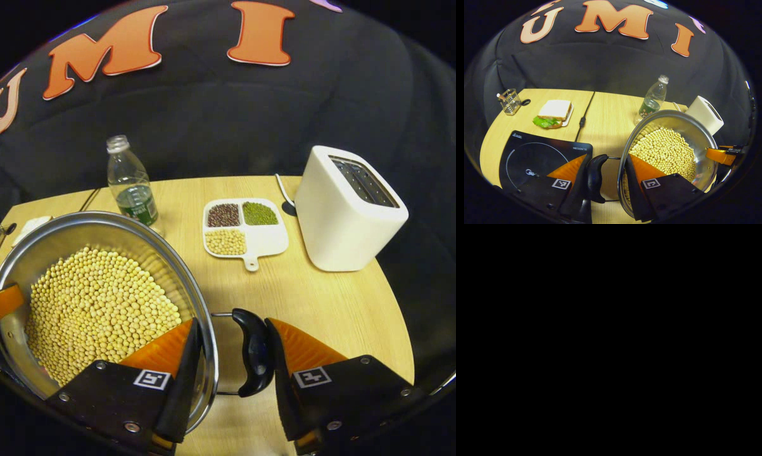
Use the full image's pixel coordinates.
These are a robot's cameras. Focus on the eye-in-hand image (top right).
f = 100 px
<question>Is it pixel (564, 74) or the single induction cooktop seen at (537, 155) that's farther from the camera?</question>
<answer>Pixel (564, 74), by depth.</answer>
<question>Estimate the distance from the camera to pixel (648, 138). In cm, please. Roughly is fine.</question>
<answer>19 centimetres from the camera.</answer>
<question>From the camera's point of view, which is nearer: pixel (636, 48) or pixel (636, 90)?</question>
<answer>Pixel (636, 48).</answer>
<question>Let me know the depth of pixel (521, 119). In cm, please. Roughly is fine.</question>
<answer>Pixel (521, 119) sits about 26 centimetres away.</answer>
<question>Depth to pixel (632, 125), please. In cm, please. Roughly is fine.</question>
<answer>It's roughly 34 centimetres from the lens.</answer>
